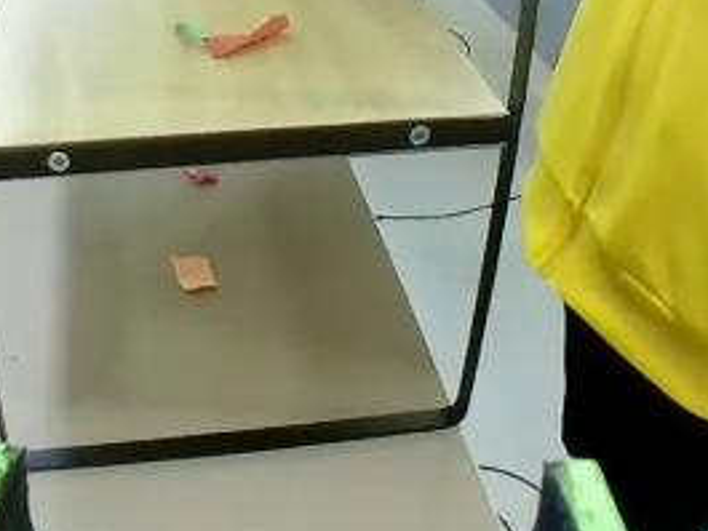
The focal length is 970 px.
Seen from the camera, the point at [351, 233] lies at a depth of 56.5 cm.
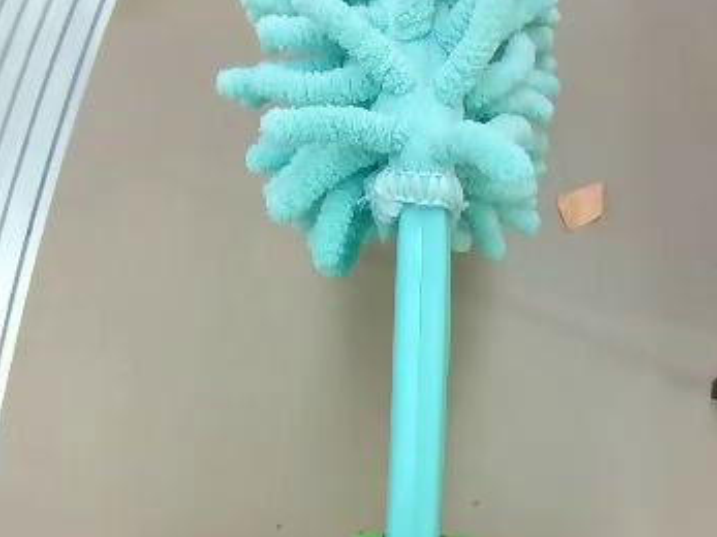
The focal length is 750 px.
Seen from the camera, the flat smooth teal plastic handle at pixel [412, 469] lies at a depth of 13.3 cm.
